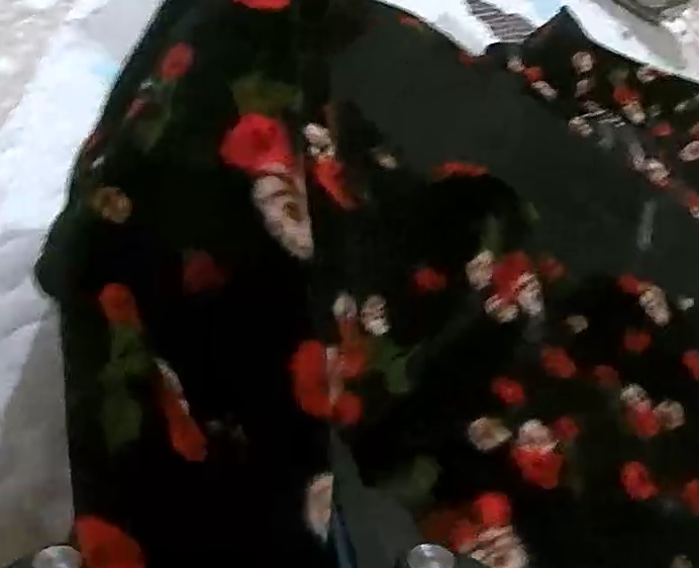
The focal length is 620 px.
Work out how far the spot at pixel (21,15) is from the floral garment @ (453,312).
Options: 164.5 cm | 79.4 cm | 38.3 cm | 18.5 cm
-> 18.5 cm
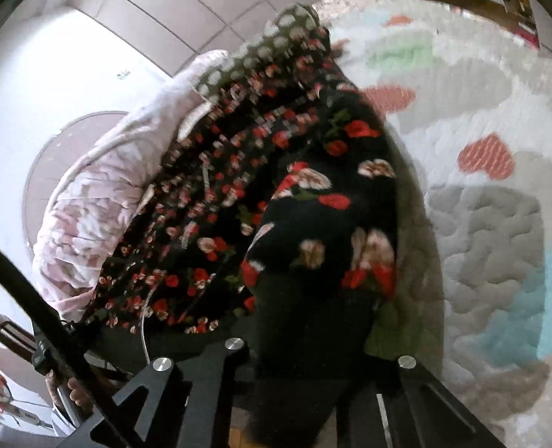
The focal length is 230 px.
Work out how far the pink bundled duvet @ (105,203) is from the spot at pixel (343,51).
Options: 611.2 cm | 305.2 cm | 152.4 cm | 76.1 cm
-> 76.1 cm
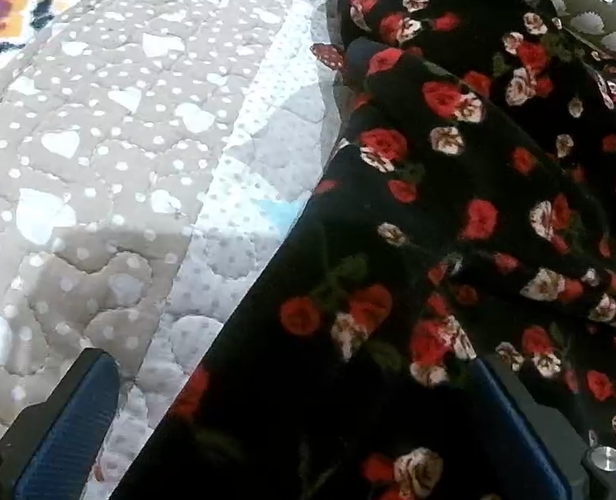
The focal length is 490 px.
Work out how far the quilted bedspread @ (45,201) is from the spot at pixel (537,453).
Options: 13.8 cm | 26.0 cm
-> 13.8 cm
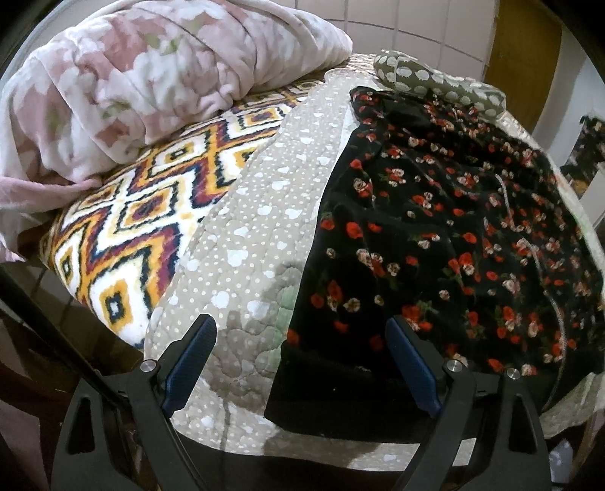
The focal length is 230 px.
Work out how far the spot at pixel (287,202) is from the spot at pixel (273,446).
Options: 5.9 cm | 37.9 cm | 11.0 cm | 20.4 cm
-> 20.4 cm
